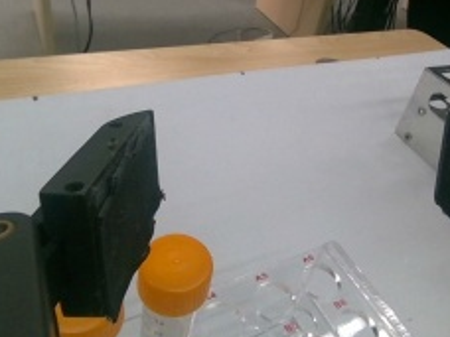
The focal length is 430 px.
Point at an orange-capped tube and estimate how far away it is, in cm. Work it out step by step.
Position in the image: (176, 267)
Endpoints: (145, 302), (202, 302)
Span in the image = 202 - 145 = 57 px
True span ≈ 1.6 cm
Distance = focal length × true span / span in the image = 430 × 1.6 / 57 = 12.1 cm
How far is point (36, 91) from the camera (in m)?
0.397
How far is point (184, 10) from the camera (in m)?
2.239
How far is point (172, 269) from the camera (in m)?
0.118
